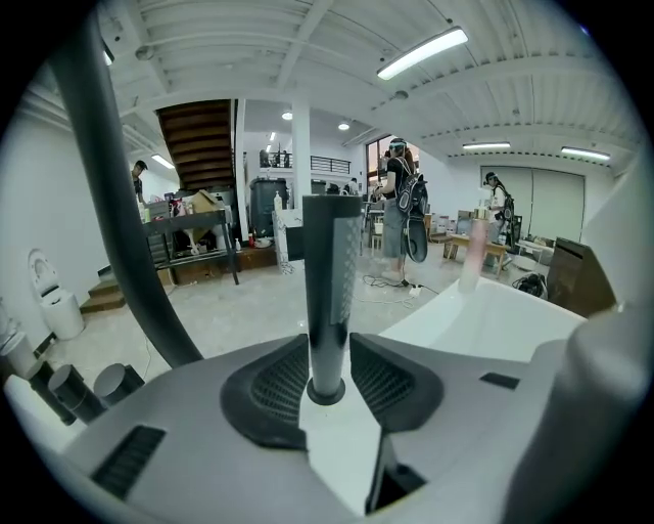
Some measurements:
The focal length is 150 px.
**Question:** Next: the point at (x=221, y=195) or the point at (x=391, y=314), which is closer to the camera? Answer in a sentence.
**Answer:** Out of the point at (x=221, y=195) and the point at (x=391, y=314), closest to the camera is the point at (x=391, y=314).

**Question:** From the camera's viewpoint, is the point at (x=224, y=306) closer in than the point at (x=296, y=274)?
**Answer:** Yes

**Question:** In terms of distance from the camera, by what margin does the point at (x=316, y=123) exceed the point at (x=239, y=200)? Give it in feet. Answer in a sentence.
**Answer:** With the point at (x=239, y=200) set to zero depth, the point at (x=316, y=123) sits at 10.1ft.

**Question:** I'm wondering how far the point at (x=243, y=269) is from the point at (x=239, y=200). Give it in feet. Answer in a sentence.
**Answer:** The actual distance between the point at (x=239, y=200) and the point at (x=243, y=269) is close to 3.3ft.

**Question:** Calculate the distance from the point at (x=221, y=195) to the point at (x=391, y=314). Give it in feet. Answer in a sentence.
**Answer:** A string stretched from the point at (x=221, y=195) to the point at (x=391, y=314) would measure 10.4ft.

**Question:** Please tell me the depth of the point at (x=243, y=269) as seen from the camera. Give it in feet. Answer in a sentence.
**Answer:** The range from the camera to the point at (x=243, y=269) is 6.6ft.

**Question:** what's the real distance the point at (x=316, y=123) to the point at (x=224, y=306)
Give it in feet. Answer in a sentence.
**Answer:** The 3D distance between the point at (x=316, y=123) and the point at (x=224, y=306) comes to 23.7ft.

